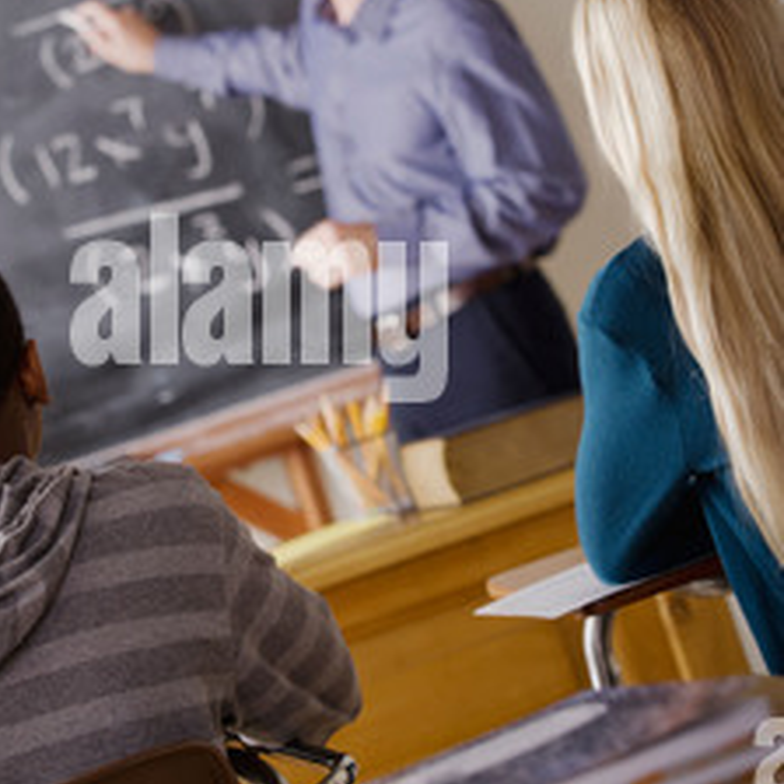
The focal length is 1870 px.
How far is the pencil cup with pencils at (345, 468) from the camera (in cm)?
342.6
